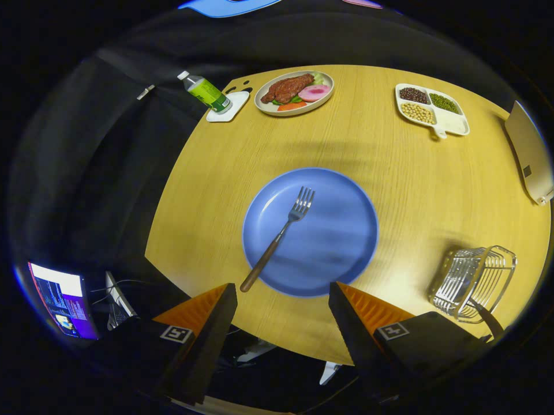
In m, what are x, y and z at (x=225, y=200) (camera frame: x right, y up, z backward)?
(-0.104, 0.016, -0.372)

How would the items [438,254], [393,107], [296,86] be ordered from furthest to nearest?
[296,86]
[393,107]
[438,254]

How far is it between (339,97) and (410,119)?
172mm

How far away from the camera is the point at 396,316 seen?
7.4 cm

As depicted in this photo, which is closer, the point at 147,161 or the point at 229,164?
the point at 229,164

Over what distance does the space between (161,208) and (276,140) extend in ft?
1.272

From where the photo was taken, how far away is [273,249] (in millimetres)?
274

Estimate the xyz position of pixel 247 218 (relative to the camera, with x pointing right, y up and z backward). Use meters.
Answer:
(-0.047, -0.020, -0.301)

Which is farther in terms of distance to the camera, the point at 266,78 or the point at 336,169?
the point at 266,78

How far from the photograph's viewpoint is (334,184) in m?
0.274

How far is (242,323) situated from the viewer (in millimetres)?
276

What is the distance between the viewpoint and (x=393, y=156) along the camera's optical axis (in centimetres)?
25.5

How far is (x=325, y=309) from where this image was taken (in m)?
0.229

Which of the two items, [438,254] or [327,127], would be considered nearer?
[438,254]

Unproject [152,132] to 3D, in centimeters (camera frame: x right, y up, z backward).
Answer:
(-58.7, 40.9, -68.3)

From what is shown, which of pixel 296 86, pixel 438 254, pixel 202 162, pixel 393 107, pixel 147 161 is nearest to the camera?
pixel 438 254

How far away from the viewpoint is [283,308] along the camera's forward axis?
0.836ft

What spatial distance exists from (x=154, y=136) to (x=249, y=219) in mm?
782

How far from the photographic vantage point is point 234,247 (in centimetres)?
32.8

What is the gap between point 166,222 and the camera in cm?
45.0

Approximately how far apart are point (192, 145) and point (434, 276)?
658 mm

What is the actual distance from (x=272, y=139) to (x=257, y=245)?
0.808ft

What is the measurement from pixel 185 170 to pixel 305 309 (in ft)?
1.572
